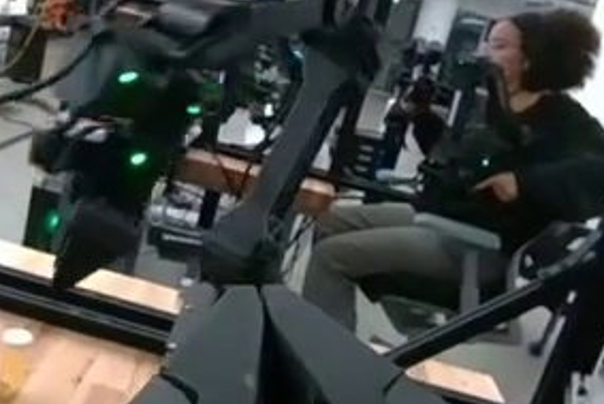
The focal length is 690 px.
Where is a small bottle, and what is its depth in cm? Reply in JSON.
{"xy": [16, 345], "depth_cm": 65.1}
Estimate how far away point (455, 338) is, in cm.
72.2
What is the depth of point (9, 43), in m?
5.320
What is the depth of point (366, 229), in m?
1.848
